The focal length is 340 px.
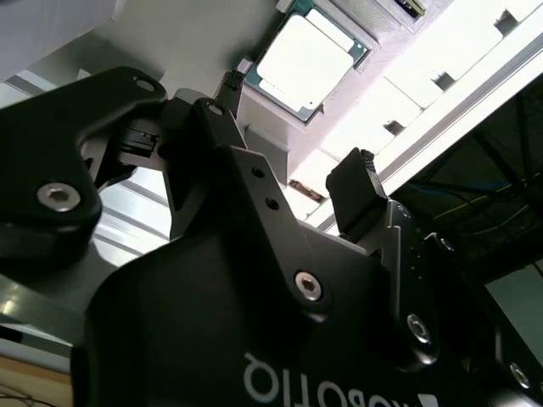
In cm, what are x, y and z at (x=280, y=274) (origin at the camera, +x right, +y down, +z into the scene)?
(0.2, 1.5, 6.9)

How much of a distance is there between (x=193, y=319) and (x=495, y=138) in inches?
51.34

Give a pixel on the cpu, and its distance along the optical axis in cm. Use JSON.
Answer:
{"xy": [305, 60], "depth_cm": 18.3}

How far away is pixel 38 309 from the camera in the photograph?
6.0 cm

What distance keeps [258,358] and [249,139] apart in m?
0.174

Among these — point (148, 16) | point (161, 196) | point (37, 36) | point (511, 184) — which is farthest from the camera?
point (511, 184)

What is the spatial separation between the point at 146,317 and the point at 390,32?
190 millimetres

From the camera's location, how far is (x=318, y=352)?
0.068 meters

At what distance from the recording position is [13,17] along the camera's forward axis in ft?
0.324

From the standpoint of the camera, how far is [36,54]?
0.401 ft

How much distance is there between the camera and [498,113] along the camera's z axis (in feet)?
3.393

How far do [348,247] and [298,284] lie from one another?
34mm

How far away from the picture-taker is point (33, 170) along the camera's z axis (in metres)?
0.064

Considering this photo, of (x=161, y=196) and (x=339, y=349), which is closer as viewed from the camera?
(x=339, y=349)

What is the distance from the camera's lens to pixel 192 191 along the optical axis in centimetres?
10.8

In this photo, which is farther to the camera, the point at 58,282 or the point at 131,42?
the point at 131,42

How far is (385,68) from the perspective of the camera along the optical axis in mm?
197

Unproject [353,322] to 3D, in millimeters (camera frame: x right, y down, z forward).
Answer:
(19, 28, 78)
